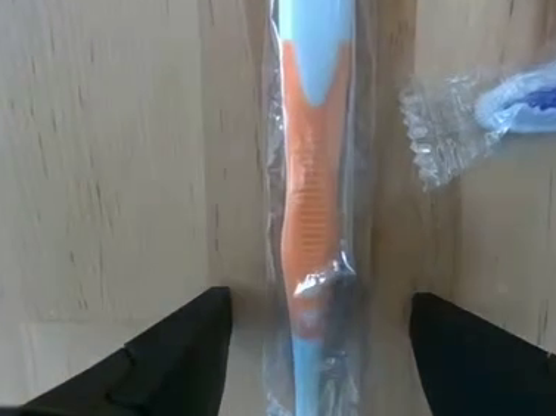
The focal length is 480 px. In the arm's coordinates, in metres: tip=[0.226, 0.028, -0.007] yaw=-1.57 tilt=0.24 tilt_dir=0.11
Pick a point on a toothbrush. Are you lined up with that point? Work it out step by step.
Toothbrush: pixel (311, 46)
Where the gripper would land: (324, 320)
Error right in the image ~ -0.003 m
Error up in the image ~ 0.057 m
Image right, in the arm's axes = (cos(yaw), sin(yaw)) = (cos(-1.57), sin(-1.57)) = (0.001, -1.000)
Image up, in the arm's axes = (-sin(yaw), cos(yaw)) = (1.000, 0.001)
Move = error right * image right + error up * image up = -0.003 * (0.001, -1.000) + 0.057 * (1.000, 0.001) = (0.057, 0.003) m
New position = tip + move = (0.226, 0.028) + (0.057, 0.003) = (0.283, 0.031) m
Distance to move = sqrt(0.057**2 + 0.003**2) = 0.057 m
Lined up (within 0.02 m)? 0.057 >= 0.02, so no
